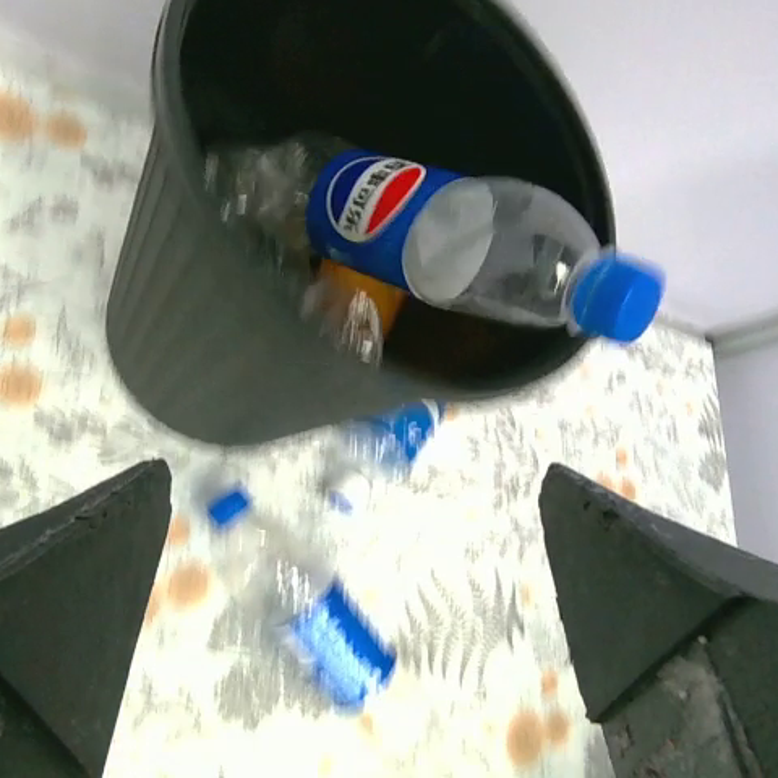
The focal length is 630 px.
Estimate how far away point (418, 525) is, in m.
0.550
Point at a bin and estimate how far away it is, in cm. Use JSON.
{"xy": [433, 81], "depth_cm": 37.0}
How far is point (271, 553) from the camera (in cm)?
47.6
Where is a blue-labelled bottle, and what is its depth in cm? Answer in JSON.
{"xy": [498, 250], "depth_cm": 23.8}
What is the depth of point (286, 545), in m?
0.484
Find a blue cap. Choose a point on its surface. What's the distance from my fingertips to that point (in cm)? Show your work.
Where the fingertips would meet: at (350, 477), depth ≈ 14.9 cm
Blue cap: at (618, 295), depth ≈ 21.9 cm
Forward = object depth - fingertip depth = 21.9 - 14.9 = 7.0 cm
Right of the fingertips ≈ 9.2 cm
Down from the fingertips ≈ -5.4 cm
Total distance = sqrt(forward^2 + right^2 + down^2) = sqrt(7.0^2 + 9.2^2 + (-5.4)^2) = 12.8 cm
